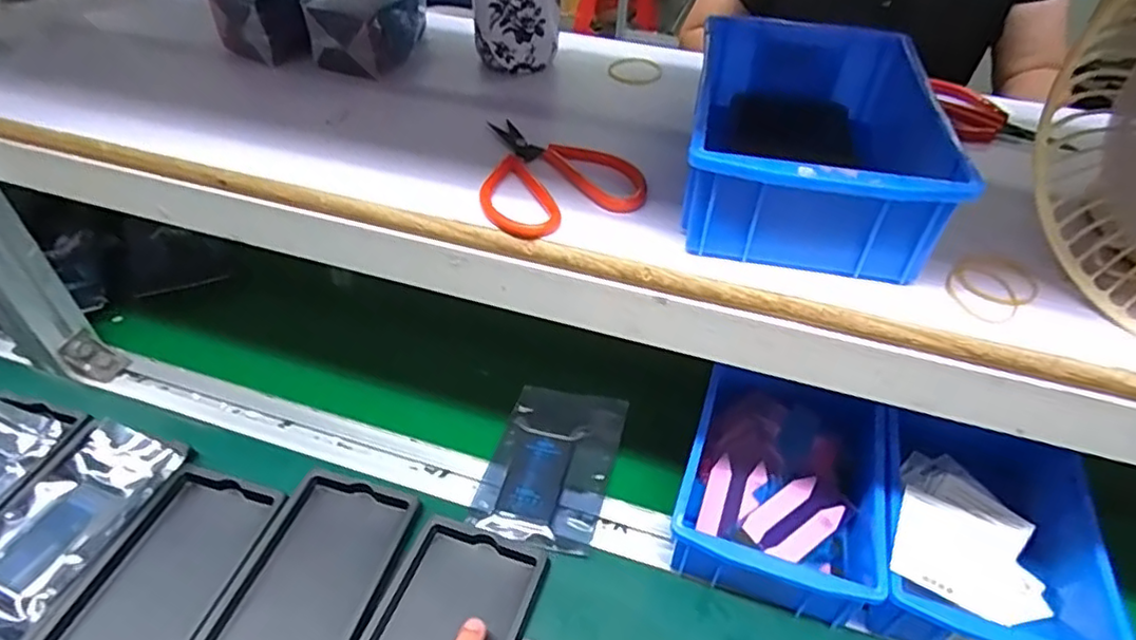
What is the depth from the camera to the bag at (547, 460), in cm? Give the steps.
Edge pixels: (568, 392), (526, 542)
True size across the view ≈ 12.6 cm
Size in the image = sqrt((568 - 526)^2 + (542 - 392)^2) = 156 px
Focal length ≈ 650 px
Depth = focal length * true size / size in the image = 650 * 12.6 / 156 = 52.5 cm
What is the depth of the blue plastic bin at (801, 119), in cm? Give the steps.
Edge pixels: (685, 182), (983, 180)
True size across the view ≈ 17.6 cm
Size in the image = sqrt((983 - 685)^2 + (182 - 180)^2) = 298 px
Depth = focal length * true size / size in the image = 650 * 17.6 / 298 = 38.4 cm
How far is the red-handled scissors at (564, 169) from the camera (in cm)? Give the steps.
Edge pixels: (489, 128), (646, 180)
True size across the view ≈ 10.4 cm
Size in the image = sqrt((646 - 489)^2 + (180 - 128)^2) = 165 px
Depth = focal length * true size / size in the image = 650 * 10.4 / 165 = 41.0 cm
